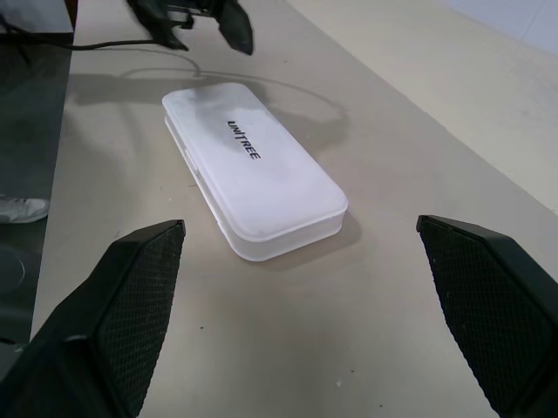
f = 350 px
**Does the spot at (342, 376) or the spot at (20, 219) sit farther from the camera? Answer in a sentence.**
I think the spot at (20, 219).

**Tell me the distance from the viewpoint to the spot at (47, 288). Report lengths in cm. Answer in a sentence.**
I'd estimate 20.5 centimeters.

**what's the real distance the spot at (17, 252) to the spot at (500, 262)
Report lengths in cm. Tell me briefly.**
Looks like 44.8 centimeters.

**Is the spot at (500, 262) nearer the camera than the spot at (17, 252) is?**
yes

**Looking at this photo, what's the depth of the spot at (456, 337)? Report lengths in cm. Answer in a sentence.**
The depth is 8.1 centimeters.

